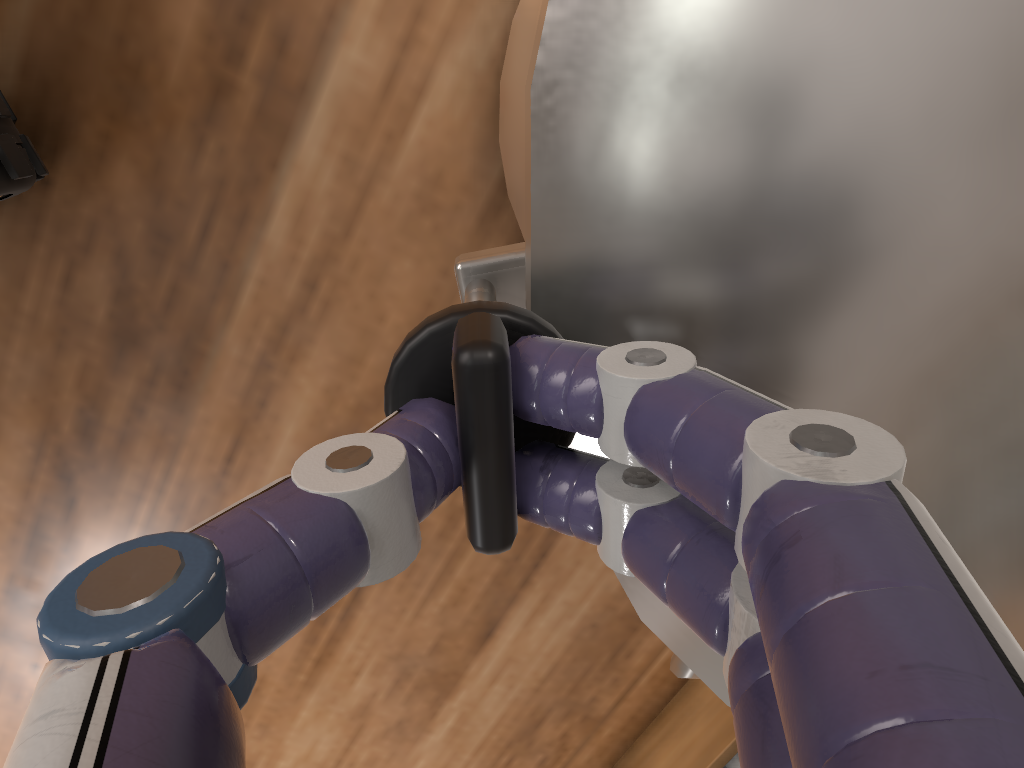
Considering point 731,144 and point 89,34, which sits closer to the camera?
point 731,144

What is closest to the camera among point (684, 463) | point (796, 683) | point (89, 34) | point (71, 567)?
point (796, 683)

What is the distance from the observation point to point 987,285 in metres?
0.108

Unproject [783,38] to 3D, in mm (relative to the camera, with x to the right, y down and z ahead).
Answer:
(42, -53, 99)

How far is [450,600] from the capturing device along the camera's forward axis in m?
0.661

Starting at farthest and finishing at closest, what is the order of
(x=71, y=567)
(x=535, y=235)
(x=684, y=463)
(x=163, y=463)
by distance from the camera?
(x=71, y=567) > (x=163, y=463) > (x=535, y=235) > (x=684, y=463)

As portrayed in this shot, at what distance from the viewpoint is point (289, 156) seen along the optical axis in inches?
18.65

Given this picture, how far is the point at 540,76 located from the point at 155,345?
1.666 ft

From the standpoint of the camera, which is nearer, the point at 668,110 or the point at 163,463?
the point at 668,110

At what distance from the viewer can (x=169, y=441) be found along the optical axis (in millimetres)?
565

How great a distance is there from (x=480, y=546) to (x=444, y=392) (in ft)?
0.103

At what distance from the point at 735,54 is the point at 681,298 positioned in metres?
0.041

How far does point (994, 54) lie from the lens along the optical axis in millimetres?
95

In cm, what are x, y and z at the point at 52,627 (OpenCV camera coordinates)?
(-5.2, 2.7, 7.2)

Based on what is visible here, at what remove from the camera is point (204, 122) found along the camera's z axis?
1.511 ft

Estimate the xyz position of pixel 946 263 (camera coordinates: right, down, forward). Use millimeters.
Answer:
(73, -20, 107)

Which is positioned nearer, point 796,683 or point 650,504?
point 796,683

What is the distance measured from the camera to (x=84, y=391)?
1.775ft

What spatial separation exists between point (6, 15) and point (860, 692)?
1.934 feet

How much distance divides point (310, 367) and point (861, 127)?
1.638ft

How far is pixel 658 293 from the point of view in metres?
0.123

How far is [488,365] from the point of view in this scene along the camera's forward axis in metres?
0.105

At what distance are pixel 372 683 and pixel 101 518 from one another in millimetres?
326
